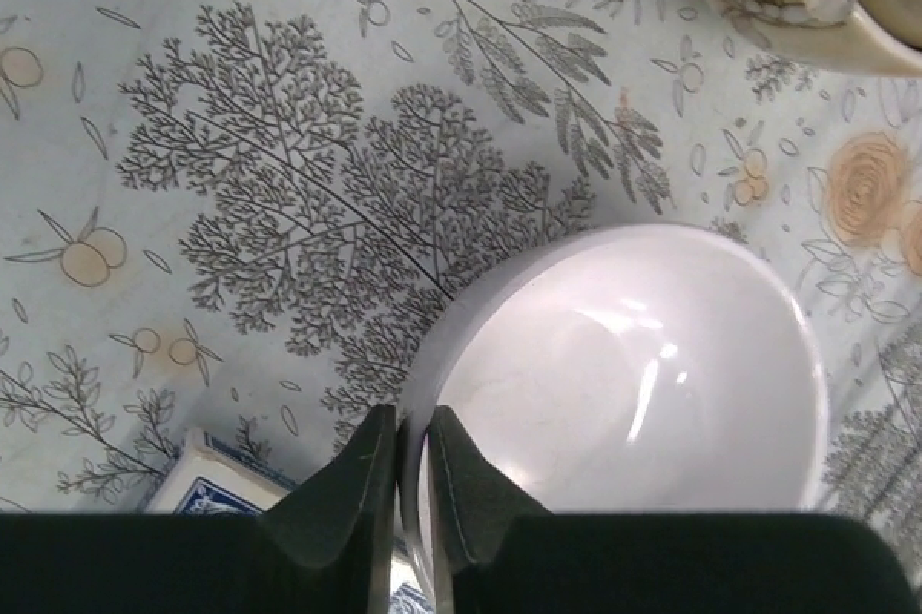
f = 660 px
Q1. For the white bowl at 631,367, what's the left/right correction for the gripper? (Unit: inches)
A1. right by 2.4in

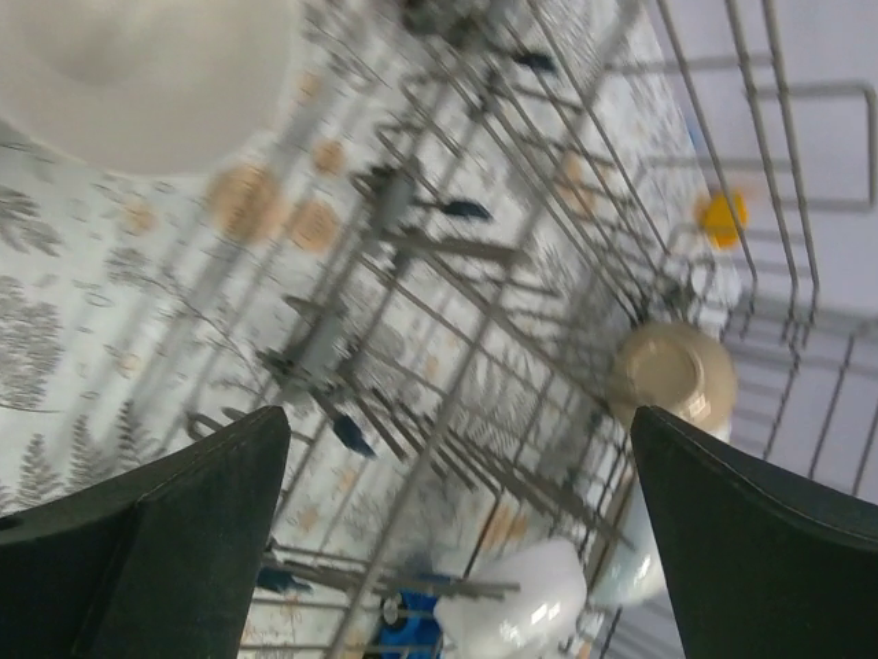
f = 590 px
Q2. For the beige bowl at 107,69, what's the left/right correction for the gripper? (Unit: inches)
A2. left by 5.8in

